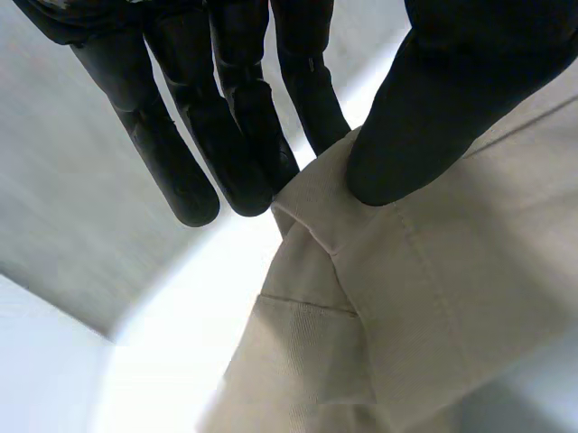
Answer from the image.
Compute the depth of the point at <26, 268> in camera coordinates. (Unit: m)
approx. 0.644 meters

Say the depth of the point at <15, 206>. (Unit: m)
approx. 0.615 meters

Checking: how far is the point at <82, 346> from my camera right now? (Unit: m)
approx. 0.630 meters

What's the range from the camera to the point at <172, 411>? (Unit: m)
approx. 0.396 meters

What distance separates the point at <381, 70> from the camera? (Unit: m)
approx. 0.760 meters

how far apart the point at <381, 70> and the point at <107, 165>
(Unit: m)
approx. 0.588 meters

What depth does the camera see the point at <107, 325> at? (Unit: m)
approx. 0.717 meters

